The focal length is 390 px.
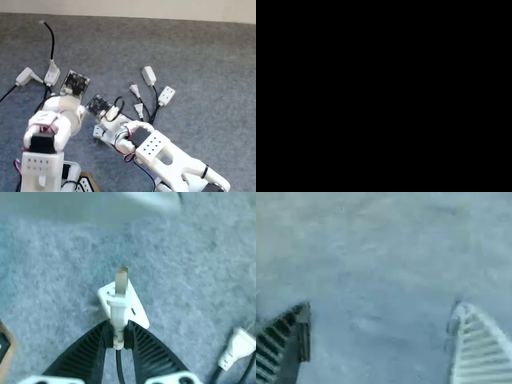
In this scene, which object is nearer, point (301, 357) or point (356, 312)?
point (301, 357)

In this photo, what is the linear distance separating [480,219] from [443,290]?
0.159 ft

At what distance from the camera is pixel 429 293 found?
0.785ft

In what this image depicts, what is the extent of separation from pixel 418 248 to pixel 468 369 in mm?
153

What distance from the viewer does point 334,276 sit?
0.835ft

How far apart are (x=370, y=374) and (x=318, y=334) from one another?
0.135 ft

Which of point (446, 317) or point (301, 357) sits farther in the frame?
point (446, 317)

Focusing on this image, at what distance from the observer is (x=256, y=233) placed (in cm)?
27.4

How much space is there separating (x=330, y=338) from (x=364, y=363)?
27 mm

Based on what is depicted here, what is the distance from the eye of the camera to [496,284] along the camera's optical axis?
0.762ft

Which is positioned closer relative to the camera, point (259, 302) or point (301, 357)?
point (301, 357)

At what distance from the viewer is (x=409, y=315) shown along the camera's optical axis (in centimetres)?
23.9

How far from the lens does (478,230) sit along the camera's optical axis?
23.9cm

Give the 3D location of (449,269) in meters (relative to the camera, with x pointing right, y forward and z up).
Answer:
(0.039, 0.239, 0.011)

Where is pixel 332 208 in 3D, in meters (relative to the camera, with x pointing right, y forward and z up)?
(-0.036, 0.264, 0.055)

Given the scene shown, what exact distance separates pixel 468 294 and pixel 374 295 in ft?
0.183

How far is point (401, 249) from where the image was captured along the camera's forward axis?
0.248 meters

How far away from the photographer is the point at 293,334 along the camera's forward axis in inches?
4.47

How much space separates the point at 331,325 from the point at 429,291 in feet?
0.214

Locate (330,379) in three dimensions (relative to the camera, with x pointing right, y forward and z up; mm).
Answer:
(-33, 243, -56)

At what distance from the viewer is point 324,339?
9.77 inches
